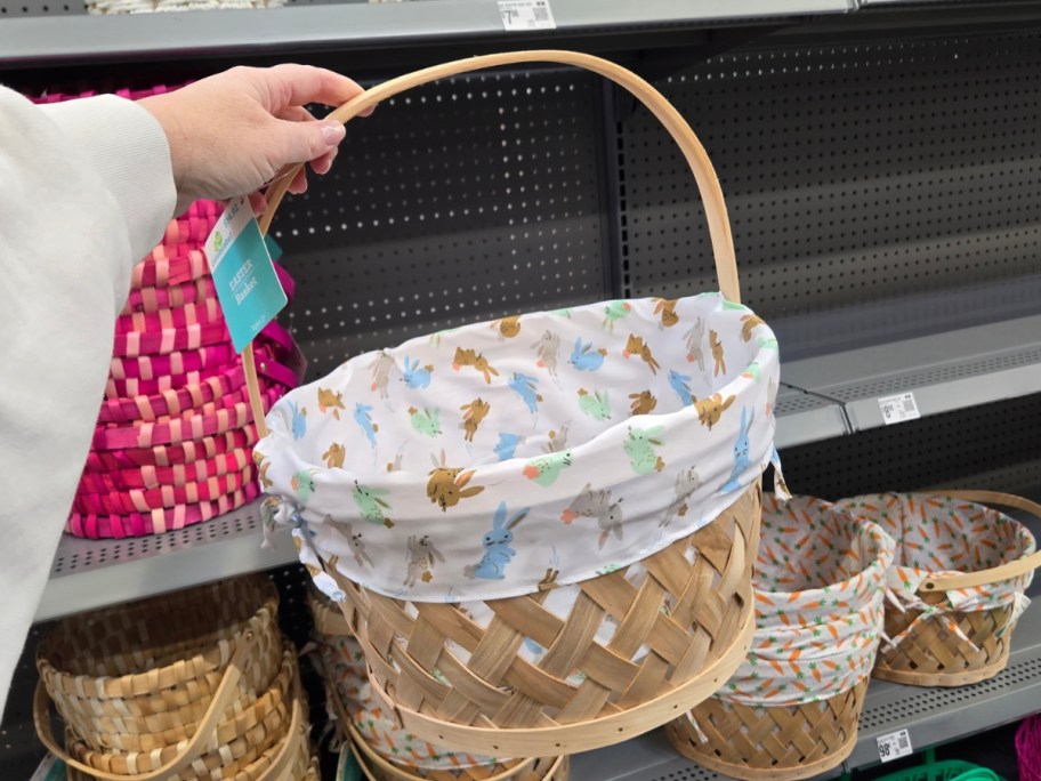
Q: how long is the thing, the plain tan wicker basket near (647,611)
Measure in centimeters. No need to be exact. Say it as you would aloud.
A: forty-two centimetres
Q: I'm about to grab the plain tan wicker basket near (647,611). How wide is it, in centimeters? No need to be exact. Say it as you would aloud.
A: twenty-five centimetres
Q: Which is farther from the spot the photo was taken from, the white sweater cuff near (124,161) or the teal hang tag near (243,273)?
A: the teal hang tag
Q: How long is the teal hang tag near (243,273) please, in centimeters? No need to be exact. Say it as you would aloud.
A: nine centimetres
